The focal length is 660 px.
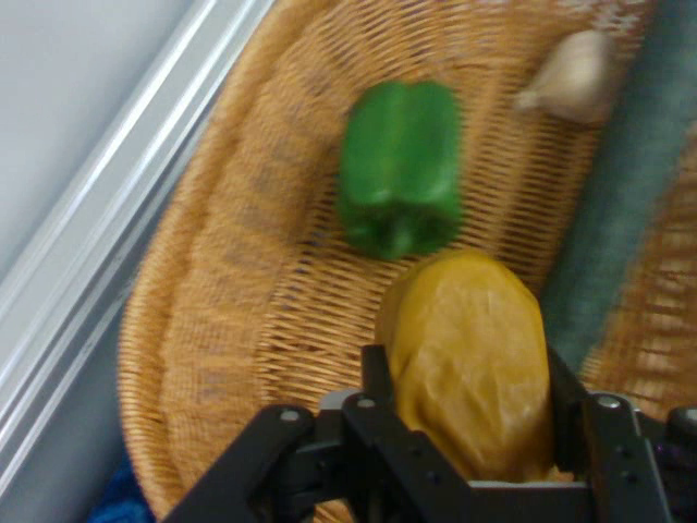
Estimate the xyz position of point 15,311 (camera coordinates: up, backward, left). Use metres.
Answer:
(-0.031, -0.413, 0.207)

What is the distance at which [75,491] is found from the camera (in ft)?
1.832

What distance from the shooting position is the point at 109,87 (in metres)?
0.443

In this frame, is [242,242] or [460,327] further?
[242,242]

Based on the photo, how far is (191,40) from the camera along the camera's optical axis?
0.442m

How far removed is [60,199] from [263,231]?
159 mm

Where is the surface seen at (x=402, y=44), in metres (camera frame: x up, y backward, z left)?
(0.130, -0.396, -0.032)

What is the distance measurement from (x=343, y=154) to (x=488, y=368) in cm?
18.5

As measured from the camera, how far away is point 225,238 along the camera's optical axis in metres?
0.347

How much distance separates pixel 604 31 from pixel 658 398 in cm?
20.0

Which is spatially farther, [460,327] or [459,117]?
[459,117]

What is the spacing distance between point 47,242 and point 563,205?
1.043ft

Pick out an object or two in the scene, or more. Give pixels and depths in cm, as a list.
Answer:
- long dark cucumber (621, 206): 28.9 cm
- green bell pepper (401, 167): 31.0 cm
- garlic bulb (569, 75): 34.5 cm
- wicker basket (217, 327): 34.5 cm
- yellow-orange rounded vegetable (468, 355): 15.7 cm

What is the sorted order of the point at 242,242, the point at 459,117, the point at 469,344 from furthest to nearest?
the point at 242,242
the point at 459,117
the point at 469,344

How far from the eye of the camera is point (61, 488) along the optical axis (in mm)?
534

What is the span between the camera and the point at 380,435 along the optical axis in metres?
0.117

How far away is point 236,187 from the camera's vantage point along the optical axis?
0.348 m

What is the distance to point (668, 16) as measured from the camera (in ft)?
0.972
